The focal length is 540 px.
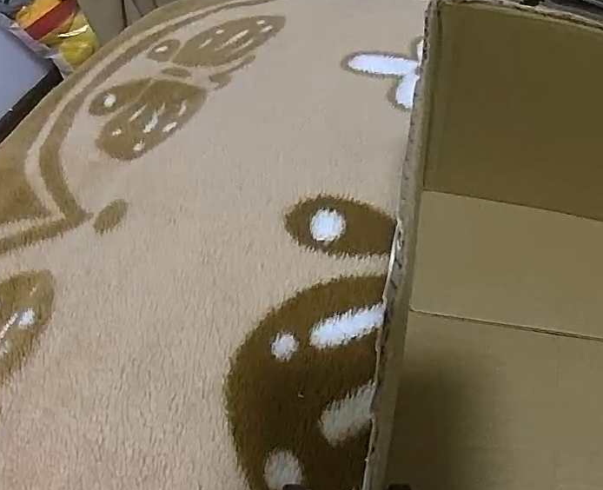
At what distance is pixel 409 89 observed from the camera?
332 mm

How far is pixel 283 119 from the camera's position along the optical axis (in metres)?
0.330

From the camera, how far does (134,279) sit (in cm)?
26.6

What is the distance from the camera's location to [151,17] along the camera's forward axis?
504 mm

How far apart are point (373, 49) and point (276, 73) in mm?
71

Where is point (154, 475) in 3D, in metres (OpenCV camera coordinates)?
(-0.062, 0.091, 0.199)

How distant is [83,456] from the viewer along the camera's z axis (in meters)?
0.209

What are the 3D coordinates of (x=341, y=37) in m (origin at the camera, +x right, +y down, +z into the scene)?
(0.027, -0.162, 0.393)

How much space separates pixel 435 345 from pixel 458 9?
13.4cm

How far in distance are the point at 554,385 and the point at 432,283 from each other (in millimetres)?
69

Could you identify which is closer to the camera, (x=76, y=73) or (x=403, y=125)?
(x=403, y=125)

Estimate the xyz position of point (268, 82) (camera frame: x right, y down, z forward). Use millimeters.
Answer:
(-24, -114, 363)

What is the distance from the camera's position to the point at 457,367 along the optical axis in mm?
208

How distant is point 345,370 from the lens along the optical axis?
216 mm

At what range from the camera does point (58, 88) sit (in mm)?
440

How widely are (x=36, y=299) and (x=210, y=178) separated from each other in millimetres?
119

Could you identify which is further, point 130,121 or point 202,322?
point 130,121

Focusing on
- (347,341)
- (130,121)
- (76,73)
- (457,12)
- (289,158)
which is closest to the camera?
(457,12)

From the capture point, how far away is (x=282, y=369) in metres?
0.221

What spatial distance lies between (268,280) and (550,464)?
149 mm

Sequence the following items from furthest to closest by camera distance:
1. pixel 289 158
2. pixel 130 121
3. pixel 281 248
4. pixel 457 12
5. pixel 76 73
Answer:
pixel 76 73, pixel 130 121, pixel 289 158, pixel 281 248, pixel 457 12

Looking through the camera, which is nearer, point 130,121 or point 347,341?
point 347,341

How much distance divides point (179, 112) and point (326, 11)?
16.4cm
